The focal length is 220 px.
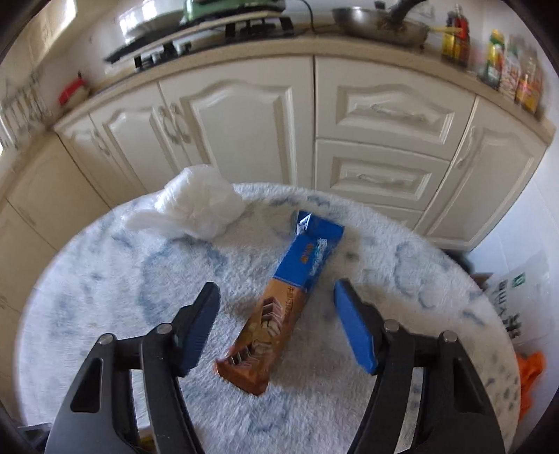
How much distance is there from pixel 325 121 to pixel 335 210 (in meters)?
0.389

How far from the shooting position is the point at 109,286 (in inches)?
5.33

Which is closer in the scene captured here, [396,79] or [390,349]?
[390,349]

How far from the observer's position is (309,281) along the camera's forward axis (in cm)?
11.4

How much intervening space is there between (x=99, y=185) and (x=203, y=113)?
2.751ft

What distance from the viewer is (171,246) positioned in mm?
151

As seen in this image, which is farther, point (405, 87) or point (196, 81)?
point (196, 81)

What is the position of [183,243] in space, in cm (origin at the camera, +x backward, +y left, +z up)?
(-15.0, 6.7, -1.0)

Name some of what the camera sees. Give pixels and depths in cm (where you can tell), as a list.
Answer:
- white printed bag [513,297]
- pan [380,21]
- orange bag [529,377]
- crumpled white plastic bag [195,205]: 12.3 cm
- long blue-and-brown biscuit wrapper [282,304]: 10.6 cm
- table [402,265]: 12.2 cm

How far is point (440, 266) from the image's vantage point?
4.60 inches

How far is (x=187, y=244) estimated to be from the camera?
0.150m

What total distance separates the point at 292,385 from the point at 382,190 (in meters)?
0.616

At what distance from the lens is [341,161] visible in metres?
0.536

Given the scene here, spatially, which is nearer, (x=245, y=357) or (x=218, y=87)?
(x=245, y=357)

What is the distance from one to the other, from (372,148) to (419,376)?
51.8 centimetres

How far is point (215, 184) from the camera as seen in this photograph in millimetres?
131

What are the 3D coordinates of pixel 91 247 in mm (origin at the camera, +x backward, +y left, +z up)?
(-161, 188, -18)

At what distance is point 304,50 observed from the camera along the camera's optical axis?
316 mm
